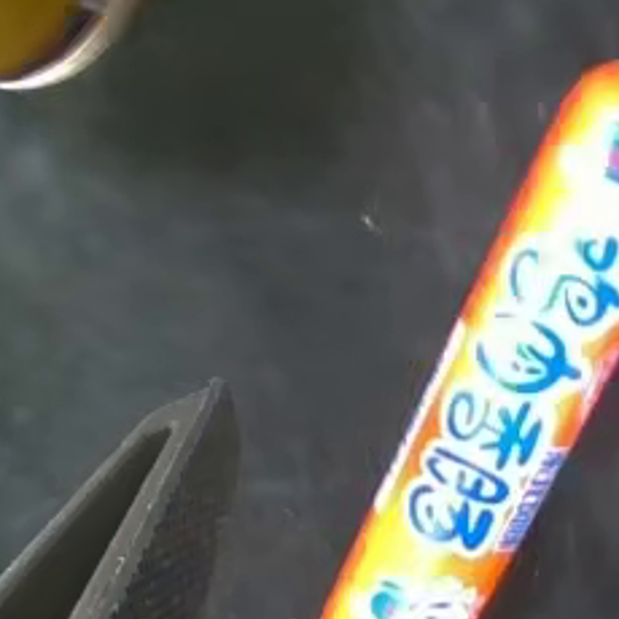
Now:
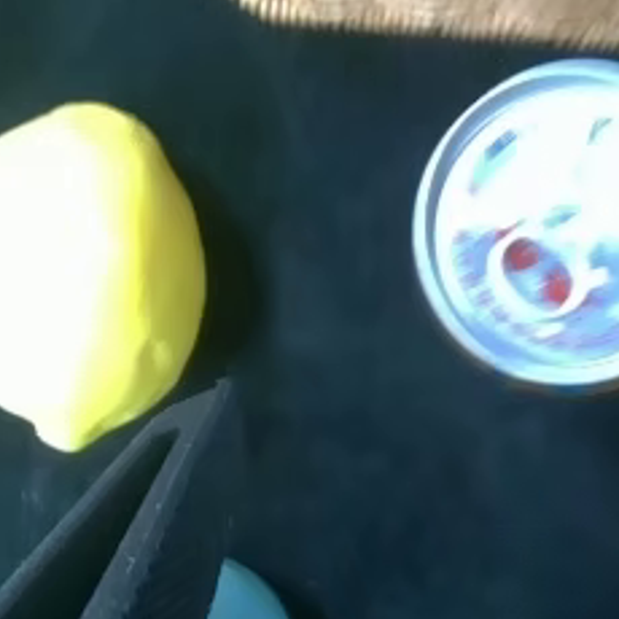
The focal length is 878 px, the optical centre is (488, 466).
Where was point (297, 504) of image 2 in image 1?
out of view
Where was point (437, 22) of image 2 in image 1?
out of view
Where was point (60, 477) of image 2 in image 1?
out of view
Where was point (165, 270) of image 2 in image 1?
out of view
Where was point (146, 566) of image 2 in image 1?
on the gripper
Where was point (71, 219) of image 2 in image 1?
out of view
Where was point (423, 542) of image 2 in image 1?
out of view
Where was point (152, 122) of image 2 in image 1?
out of view
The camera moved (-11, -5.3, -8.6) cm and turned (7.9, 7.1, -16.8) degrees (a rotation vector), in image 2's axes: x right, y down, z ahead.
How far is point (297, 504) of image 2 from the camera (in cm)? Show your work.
In image 1: out of view, so can't triangulate
Depth by eye ≈ 26.3 cm
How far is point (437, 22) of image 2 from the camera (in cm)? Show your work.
In image 1: out of view, so can't triangulate
Depth by eye ≈ 23.5 cm
